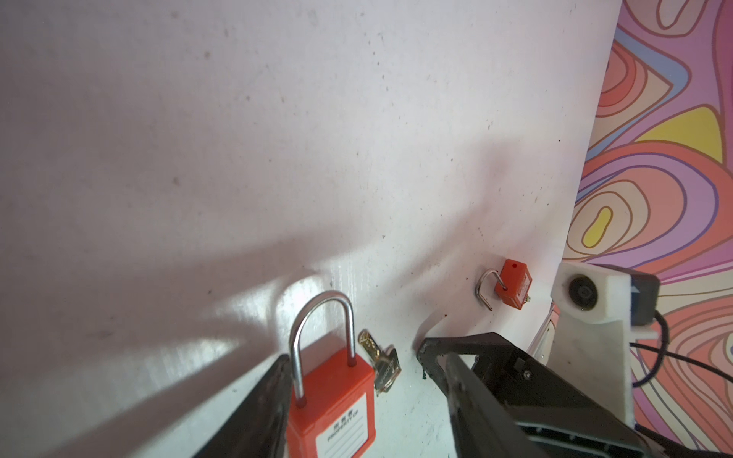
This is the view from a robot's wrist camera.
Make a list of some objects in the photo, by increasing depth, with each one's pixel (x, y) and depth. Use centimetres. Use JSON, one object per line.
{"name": "red padlock", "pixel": [331, 413], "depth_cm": 10.3}
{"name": "brass key", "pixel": [387, 368], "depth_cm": 15.7}
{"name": "red padlock", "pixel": [514, 281], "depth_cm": 28.0}

